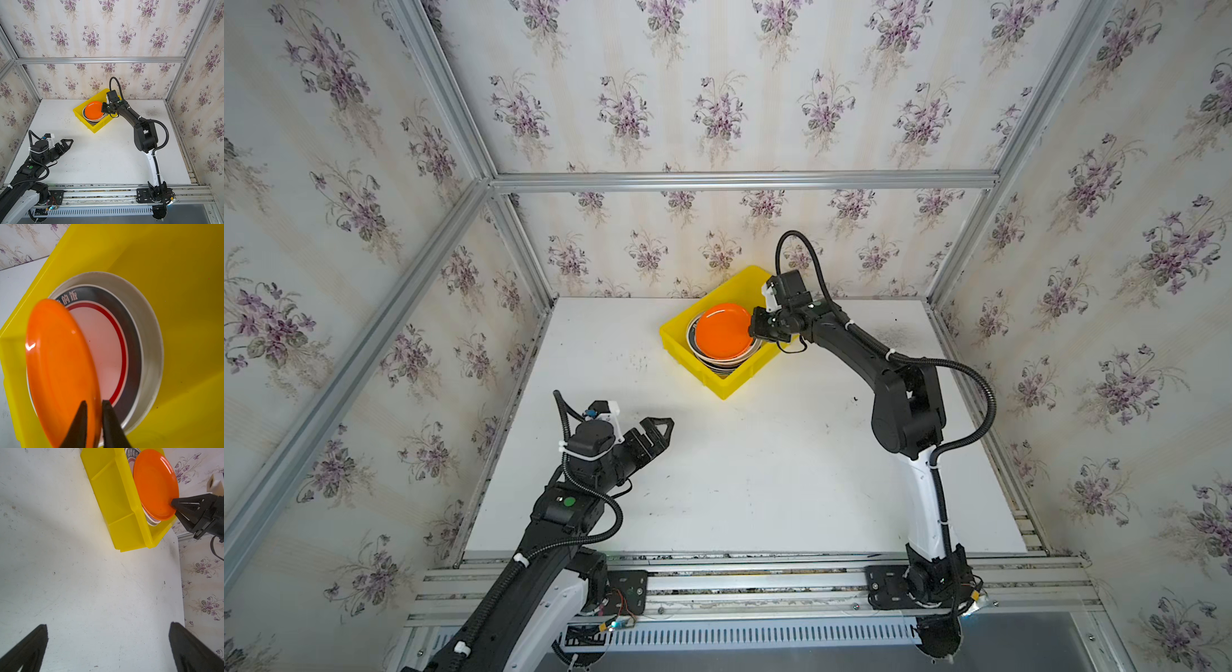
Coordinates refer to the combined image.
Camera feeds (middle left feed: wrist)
1. For this image, determine the depth of pixel (50, 436). Give it in meters.
0.132 m
2. For this image, determine the depth of pixel (128, 336). Give it in meters.
0.131 m
3. For this image, determine the depth of pixel (98, 249). Give it in meters.
0.174 m
4. For this image, determine the depth of pixel (106, 353). Give it in meters.
0.145 m
